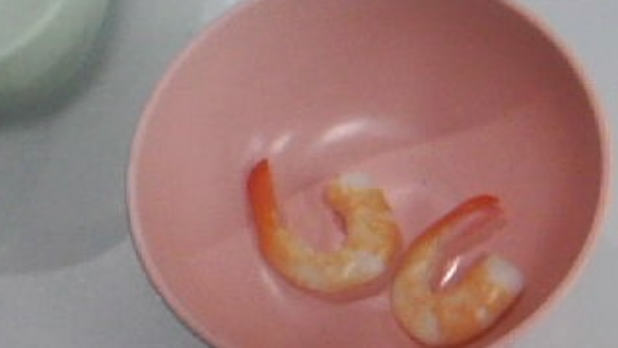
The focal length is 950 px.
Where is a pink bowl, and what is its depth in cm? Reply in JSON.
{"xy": [407, 76], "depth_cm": 32.0}
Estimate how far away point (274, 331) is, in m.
0.293
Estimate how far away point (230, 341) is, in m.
0.258
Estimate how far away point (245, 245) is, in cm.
30.9
